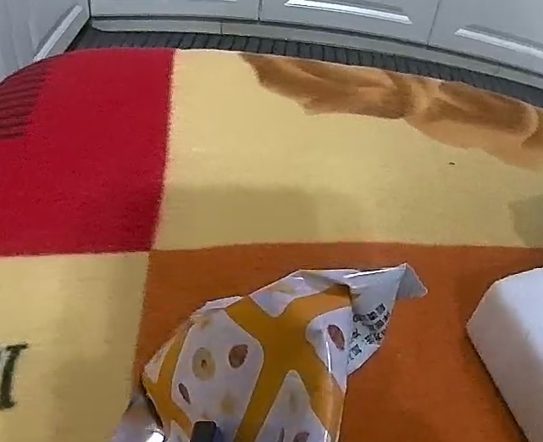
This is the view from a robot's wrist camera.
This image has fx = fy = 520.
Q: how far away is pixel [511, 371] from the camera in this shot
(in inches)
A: 5.9 in from the camera.
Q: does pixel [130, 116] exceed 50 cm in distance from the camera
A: No
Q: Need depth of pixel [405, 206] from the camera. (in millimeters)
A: Maybe 214 mm.
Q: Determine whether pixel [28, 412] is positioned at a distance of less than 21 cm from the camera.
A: Yes
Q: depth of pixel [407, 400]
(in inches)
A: About 6.1 in.
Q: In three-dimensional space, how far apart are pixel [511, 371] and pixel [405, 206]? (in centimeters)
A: Straight line: 8.6 cm.
